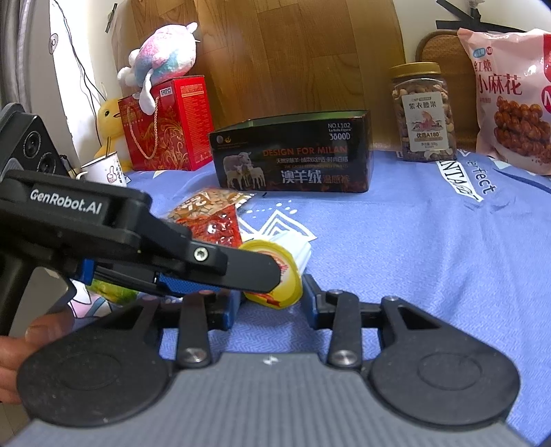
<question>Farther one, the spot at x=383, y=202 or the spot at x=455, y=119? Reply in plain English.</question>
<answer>I think the spot at x=455, y=119.</answer>
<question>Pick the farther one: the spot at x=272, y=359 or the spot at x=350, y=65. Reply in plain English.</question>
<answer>The spot at x=350, y=65, by depth.</answer>
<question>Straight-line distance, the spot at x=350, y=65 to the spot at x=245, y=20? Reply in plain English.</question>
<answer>My estimate is 230 millimeters.</answer>
